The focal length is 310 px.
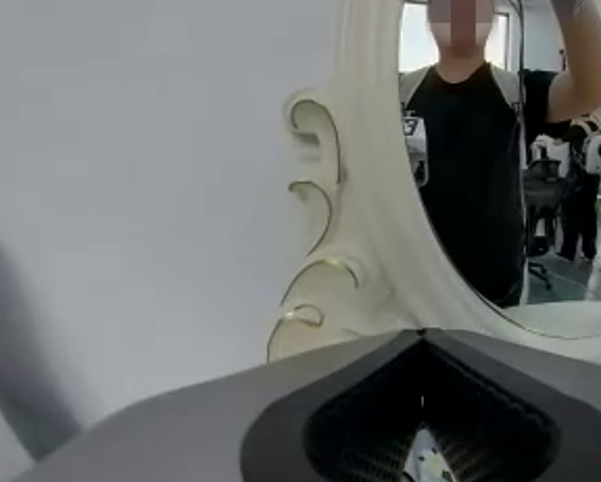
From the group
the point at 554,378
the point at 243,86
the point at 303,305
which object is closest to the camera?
the point at 554,378

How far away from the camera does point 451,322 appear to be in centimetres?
24.4

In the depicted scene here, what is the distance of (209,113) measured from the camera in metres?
0.249

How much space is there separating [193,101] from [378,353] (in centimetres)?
23.8

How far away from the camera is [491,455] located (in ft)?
0.233

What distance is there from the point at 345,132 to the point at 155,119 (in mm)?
161

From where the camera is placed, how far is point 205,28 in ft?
0.745

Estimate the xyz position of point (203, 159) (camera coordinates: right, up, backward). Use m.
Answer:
(-0.081, 0.063, -0.262)

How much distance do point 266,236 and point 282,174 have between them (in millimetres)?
55

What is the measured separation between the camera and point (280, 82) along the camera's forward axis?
0.228m

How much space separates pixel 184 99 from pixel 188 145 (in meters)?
0.037

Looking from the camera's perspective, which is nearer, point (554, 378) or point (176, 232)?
point (554, 378)

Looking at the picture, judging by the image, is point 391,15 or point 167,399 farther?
point 391,15

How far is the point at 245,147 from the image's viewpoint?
0.823ft

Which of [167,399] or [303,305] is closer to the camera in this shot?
[167,399]

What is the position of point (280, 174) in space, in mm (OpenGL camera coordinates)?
(-17, 52, -251)

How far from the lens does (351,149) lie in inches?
8.84

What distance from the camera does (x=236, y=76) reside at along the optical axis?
234 mm

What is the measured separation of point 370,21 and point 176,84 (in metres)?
0.163

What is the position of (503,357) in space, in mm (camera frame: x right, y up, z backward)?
(56, -37, -78)

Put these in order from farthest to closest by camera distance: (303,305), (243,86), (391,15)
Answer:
1. (303,305)
2. (243,86)
3. (391,15)

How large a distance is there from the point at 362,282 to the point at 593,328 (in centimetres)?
27.8

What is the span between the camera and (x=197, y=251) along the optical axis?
292 mm
